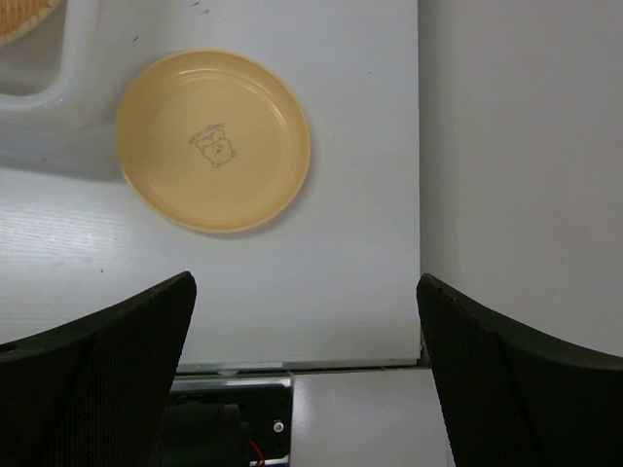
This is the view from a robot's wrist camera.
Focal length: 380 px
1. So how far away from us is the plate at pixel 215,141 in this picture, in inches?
16.3 in
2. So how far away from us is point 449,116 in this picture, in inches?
19.4 in
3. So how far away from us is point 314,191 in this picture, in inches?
17.6 in
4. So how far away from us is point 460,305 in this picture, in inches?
4.1 in
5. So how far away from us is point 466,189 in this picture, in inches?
17.9 in
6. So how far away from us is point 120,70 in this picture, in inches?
15.6 in
